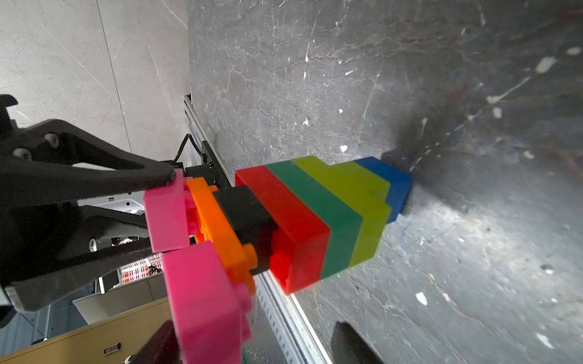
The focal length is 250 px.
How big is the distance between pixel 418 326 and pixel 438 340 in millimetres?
13

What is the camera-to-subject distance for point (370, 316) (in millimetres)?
219

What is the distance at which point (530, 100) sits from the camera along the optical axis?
0.120m

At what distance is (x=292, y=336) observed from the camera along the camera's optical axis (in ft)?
1.174

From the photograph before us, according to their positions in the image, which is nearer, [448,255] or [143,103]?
[448,255]

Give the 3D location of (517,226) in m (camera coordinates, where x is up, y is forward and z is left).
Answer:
(-0.020, 0.130, -0.104)

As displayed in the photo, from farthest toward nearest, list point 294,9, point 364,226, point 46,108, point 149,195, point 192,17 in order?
1. point 46,108
2. point 192,17
3. point 294,9
4. point 364,226
5. point 149,195

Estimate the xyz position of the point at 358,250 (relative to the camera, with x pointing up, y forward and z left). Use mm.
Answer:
(-38, 149, -38)

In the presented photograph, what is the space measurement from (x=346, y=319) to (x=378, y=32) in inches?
9.06

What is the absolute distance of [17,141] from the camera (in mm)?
107

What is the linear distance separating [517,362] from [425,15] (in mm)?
174

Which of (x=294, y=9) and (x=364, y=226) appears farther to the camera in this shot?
(x=294, y=9)

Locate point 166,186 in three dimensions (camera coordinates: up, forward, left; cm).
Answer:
(-0.2, 12.9, 6.9)

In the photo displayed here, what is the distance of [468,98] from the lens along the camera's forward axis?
137 millimetres

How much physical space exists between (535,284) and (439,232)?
43mm

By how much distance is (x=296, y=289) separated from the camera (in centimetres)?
13.1

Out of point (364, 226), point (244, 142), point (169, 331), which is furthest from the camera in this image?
point (244, 142)

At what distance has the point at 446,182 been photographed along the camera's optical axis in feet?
0.500

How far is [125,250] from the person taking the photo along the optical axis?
12.5 cm

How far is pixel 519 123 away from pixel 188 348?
0.518 ft

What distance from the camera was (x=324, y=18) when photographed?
8.12 inches

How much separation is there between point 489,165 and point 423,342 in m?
0.121
